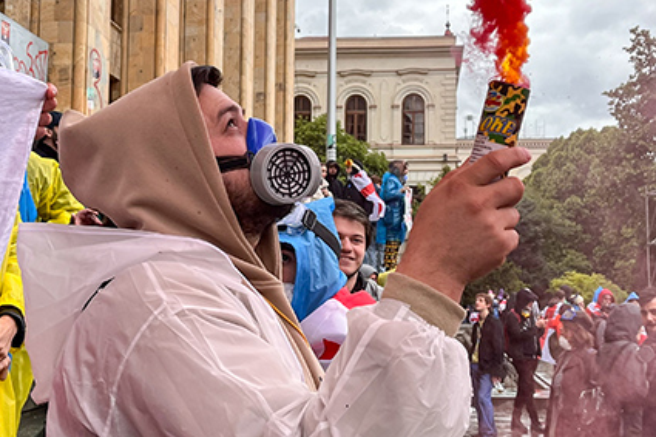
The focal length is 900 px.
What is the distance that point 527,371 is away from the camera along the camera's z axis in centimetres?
1109

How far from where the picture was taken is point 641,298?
17.0 feet

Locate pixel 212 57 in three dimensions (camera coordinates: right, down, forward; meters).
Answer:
(-2.48, -3.44, 19.18)

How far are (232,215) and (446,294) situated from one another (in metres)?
0.48

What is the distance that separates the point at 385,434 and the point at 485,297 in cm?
1253

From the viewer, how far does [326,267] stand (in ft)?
12.5

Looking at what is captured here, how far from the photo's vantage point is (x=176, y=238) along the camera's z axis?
5.01 ft

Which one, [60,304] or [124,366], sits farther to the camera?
[60,304]

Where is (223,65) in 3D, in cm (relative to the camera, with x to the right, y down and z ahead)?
(-261, -380, 2229)

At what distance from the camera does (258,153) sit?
1.74 metres

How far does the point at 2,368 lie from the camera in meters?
2.79

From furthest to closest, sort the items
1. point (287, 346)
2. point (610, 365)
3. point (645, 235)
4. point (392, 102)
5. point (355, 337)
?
point (392, 102)
point (610, 365)
point (645, 235)
point (287, 346)
point (355, 337)

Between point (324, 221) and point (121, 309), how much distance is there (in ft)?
9.12

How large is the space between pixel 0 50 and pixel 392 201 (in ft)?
24.6

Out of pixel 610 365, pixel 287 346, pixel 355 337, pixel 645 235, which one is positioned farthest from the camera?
pixel 610 365

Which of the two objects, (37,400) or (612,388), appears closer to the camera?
(37,400)

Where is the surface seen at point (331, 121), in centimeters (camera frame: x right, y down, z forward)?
(6, -170, 1569)

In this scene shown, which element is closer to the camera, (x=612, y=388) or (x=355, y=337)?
(x=355, y=337)

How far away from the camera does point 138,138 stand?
1.65 m

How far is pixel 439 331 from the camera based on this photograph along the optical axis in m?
1.30

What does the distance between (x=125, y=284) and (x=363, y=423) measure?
46cm

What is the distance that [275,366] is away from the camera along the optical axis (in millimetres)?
1368

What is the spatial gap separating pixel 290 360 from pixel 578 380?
4515 millimetres
